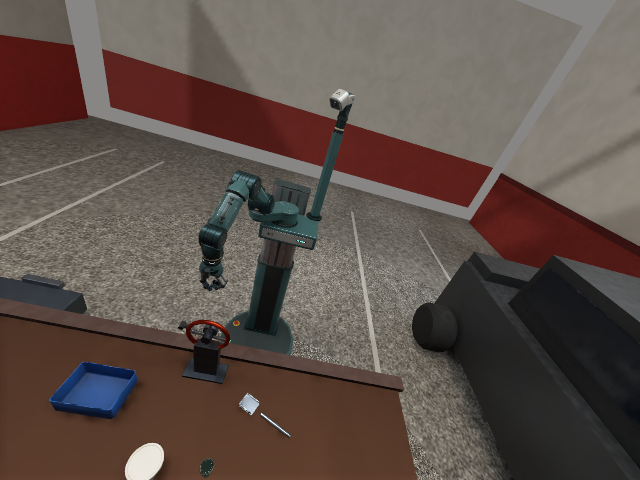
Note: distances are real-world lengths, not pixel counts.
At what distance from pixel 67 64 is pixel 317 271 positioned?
235.07 inches

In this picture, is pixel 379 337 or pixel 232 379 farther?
pixel 379 337

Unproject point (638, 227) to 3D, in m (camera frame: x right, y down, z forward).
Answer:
(3.925, -0.154, 3.144)

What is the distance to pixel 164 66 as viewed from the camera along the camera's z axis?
5832 millimetres

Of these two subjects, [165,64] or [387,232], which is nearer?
[387,232]

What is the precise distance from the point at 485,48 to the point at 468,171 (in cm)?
267.7

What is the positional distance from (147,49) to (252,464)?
7828 millimetres

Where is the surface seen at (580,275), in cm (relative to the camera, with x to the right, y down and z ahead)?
(167.3, 22.8, 163.9)

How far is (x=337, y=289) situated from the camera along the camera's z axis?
2.933 meters

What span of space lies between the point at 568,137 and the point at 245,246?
554.0 centimetres

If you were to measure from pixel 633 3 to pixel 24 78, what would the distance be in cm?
941.7

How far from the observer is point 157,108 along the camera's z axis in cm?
628.7

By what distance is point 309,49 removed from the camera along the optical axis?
5.569 meters

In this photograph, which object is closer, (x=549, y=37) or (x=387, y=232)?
(x=387, y=232)

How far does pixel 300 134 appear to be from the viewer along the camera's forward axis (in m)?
6.483

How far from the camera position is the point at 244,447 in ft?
2.804

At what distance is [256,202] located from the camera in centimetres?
110.6

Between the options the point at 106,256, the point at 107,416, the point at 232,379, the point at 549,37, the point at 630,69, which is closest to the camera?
the point at 107,416

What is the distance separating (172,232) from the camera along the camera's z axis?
9.822 ft

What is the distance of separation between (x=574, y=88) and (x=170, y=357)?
6784 mm

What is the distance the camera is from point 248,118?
20.771 ft

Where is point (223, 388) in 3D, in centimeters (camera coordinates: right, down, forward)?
(-37.3, 57.4, 98.6)

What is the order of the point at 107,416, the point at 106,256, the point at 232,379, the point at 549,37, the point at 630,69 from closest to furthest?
the point at 107,416 → the point at 232,379 → the point at 106,256 → the point at 630,69 → the point at 549,37
